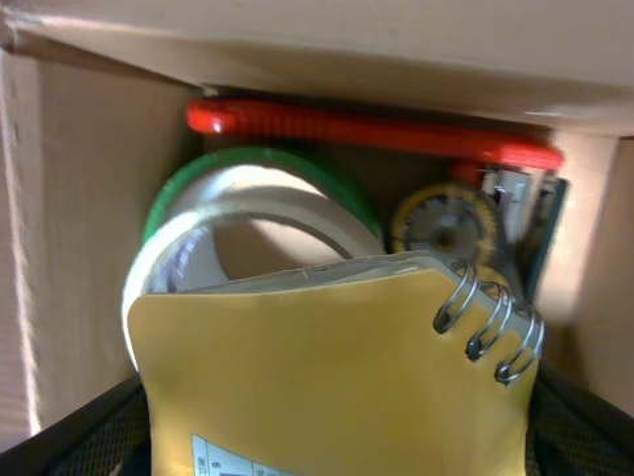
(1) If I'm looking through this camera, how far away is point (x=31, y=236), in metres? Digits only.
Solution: 0.122
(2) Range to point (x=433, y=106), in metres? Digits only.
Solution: 0.153
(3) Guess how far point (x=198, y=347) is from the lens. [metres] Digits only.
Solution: 0.080
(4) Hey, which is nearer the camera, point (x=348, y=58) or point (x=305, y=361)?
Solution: point (x=305, y=361)
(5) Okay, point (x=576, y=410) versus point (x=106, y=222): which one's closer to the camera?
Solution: point (x=576, y=410)
